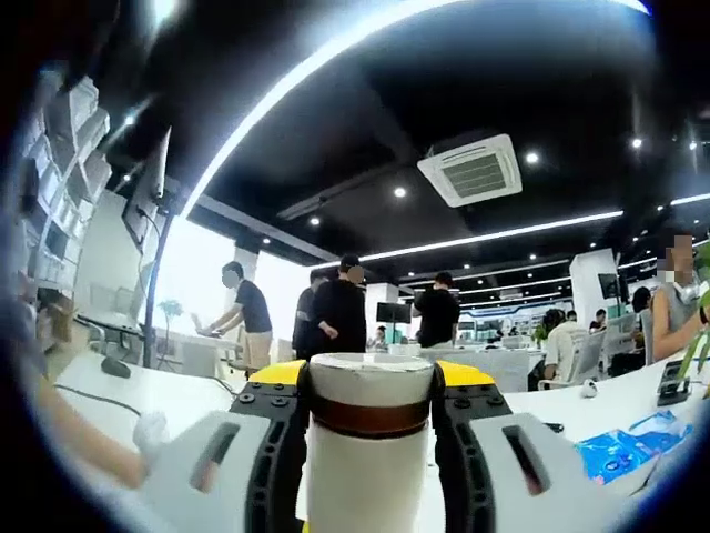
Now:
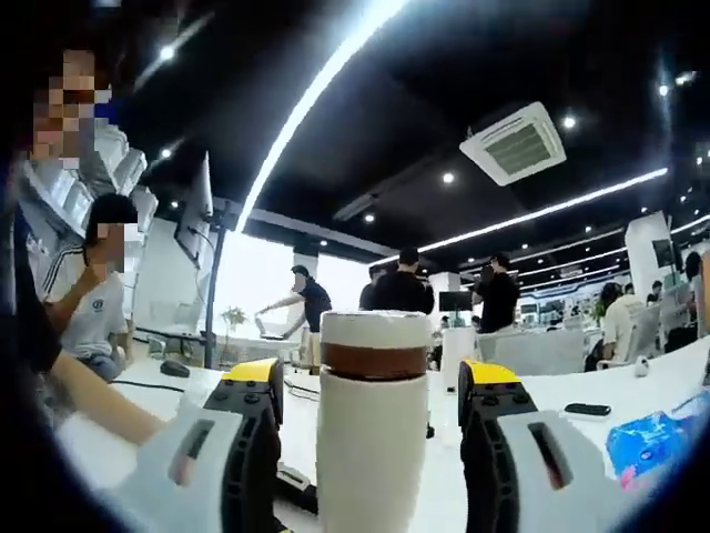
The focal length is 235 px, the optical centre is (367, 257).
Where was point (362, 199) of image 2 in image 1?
[310, 201]
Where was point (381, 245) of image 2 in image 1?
[322, 250]
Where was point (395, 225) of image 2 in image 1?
[339, 232]
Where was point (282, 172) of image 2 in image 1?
[235, 162]
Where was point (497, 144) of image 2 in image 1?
[455, 167]
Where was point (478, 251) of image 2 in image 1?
[420, 266]
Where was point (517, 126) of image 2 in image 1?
[479, 153]
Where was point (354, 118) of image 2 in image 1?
[319, 118]
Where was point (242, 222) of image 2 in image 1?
[188, 208]
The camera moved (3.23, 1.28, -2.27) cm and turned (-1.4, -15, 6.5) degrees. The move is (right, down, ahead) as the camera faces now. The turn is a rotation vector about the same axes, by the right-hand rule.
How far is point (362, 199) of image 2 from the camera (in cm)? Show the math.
In image 1: (310, 201)
Lens distortion: small
With the camera's turn undone = (310, 201) rotated by (1.4, 15, -6.5) degrees = (366, 200)
Parallax in x = 366 - 362 = 4 px, too small to triangulate
Depth by eye: about 344.9 cm
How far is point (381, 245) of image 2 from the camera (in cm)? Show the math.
In image 1: (322, 250)
Lens distortion: small
With the camera's turn undone = (322, 250) rotated by (1.4, 15, -6.5) degrees = (383, 246)
Parallax in x = 383 - 381 = 2 px, too small to triangulate
Depth by eye: about 502.9 cm
